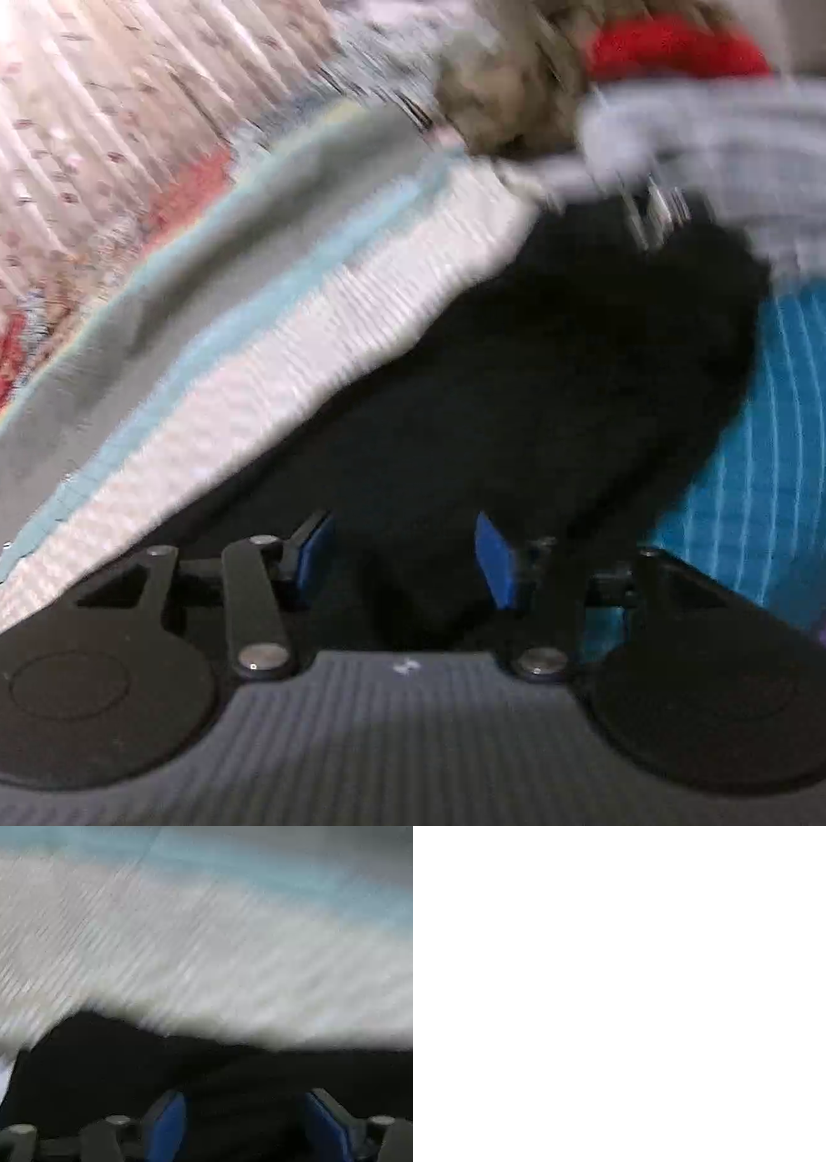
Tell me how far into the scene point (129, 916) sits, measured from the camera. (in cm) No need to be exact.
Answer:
roughly 38 cm
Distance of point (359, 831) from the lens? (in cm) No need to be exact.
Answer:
roughly 59 cm
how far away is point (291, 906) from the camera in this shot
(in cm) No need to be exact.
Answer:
roughly 44 cm
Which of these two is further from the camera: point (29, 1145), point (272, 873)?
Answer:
point (272, 873)
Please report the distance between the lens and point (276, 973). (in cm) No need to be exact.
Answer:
roughly 35 cm
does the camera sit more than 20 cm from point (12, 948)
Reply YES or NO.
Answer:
YES
